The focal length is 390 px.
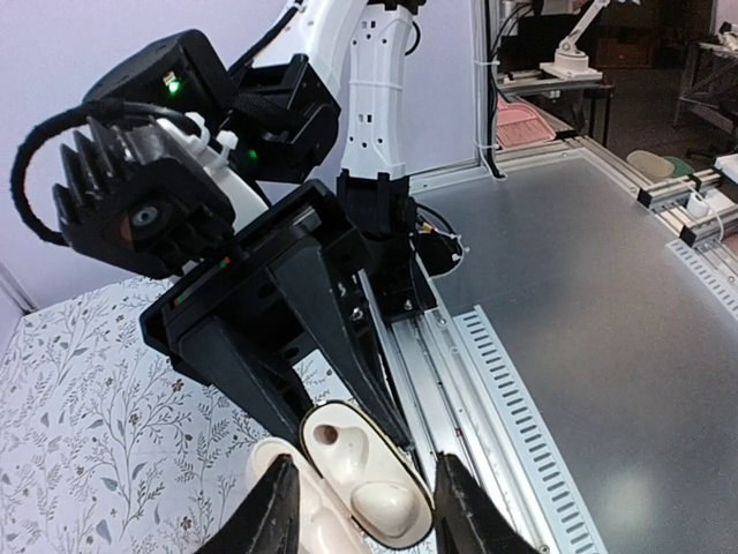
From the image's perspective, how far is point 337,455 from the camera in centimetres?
10.8

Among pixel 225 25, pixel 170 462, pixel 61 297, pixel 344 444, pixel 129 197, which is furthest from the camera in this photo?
pixel 61 297

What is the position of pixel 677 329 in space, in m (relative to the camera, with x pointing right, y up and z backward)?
(0.387, -0.072, -0.379)

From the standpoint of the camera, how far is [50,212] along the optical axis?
560 millimetres

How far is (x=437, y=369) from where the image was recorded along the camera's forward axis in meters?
0.412

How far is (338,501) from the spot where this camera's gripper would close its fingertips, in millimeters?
17

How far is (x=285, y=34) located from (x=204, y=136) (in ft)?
0.669

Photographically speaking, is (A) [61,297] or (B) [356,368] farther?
(A) [61,297]

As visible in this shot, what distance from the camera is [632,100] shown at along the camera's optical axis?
8.851ft

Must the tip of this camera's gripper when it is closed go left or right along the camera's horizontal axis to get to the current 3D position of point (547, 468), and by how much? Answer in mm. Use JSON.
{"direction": "right", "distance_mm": 169}

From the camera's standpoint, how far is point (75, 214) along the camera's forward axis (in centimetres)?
7.2

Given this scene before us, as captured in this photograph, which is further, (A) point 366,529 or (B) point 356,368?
(B) point 356,368

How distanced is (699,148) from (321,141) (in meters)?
3.145

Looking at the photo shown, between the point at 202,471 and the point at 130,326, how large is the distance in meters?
0.292

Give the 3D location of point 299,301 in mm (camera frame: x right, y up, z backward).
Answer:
(-22, -10, -131)

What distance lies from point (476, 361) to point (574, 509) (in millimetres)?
189

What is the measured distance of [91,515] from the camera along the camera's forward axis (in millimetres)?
316

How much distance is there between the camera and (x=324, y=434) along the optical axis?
0.114m

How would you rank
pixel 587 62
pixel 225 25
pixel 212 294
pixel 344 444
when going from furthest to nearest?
pixel 587 62 → pixel 225 25 → pixel 212 294 → pixel 344 444

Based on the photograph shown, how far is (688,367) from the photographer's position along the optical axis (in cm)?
34.0

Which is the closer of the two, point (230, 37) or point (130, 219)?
point (130, 219)

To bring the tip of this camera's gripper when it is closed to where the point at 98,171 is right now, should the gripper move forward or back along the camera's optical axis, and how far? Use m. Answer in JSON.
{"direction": "back", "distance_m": 0.021}

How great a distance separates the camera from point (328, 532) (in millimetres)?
89

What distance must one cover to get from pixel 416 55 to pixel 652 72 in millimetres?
4761

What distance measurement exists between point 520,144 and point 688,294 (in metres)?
0.461

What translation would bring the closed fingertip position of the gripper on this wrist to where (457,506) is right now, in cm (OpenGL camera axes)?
(1.8, 0.4, 2.5)

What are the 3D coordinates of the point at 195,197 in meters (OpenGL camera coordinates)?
(-0.045, 0.019, -0.096)
